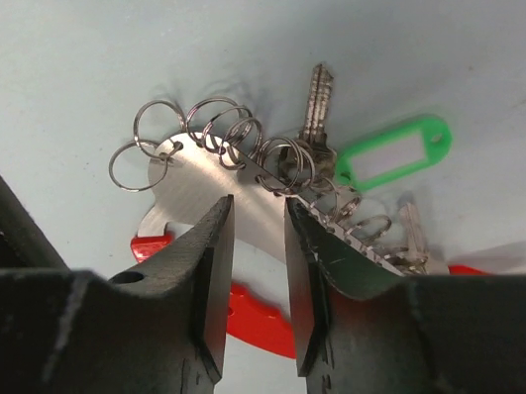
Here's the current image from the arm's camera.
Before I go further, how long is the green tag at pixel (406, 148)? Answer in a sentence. Judging from the image, the green tag at pixel (406, 148) is about 0.050 m long.
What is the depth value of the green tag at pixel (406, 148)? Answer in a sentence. Relative to the camera, the green tag at pixel (406, 148) sits at a depth of 0.161 m.
